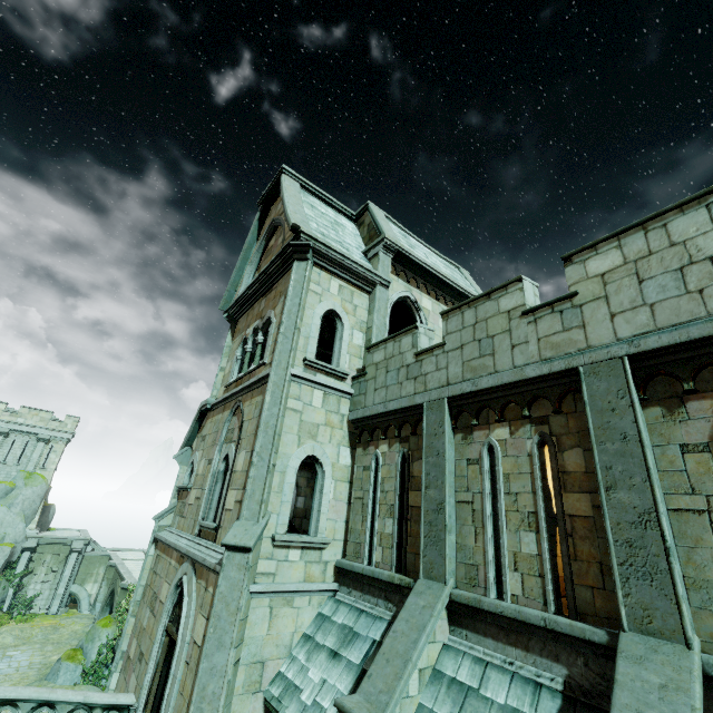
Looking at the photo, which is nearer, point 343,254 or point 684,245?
point 684,245

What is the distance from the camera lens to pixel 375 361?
9977 millimetres

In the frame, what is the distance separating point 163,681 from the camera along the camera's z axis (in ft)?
28.5

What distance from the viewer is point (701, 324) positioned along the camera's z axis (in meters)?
4.51

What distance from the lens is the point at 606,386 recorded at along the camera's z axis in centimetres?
514

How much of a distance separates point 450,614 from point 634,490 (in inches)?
145

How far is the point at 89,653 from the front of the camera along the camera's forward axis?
21469 mm

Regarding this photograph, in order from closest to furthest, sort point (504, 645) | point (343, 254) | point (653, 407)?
1. point (653, 407)
2. point (504, 645)
3. point (343, 254)

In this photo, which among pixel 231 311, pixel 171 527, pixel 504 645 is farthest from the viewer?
pixel 231 311

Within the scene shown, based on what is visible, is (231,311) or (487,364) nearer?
(487,364)

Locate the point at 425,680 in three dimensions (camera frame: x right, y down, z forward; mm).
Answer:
(1052, 4968, 5473)

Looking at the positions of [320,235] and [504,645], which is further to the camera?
[320,235]

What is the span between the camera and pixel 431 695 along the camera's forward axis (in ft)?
17.3

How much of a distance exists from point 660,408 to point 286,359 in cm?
746

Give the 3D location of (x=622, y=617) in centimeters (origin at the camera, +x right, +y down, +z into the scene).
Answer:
(313, 307, 420)

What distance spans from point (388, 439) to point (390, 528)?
6.55 ft

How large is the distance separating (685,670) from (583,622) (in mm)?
1174

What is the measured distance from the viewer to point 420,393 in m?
8.22

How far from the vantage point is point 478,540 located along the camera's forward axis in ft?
20.2

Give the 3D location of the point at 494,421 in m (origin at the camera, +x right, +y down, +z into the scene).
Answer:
(2.58, 1.22, 6.68)

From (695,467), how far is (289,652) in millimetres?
8095

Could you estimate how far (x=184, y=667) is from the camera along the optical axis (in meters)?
7.54

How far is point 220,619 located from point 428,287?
12.1 meters
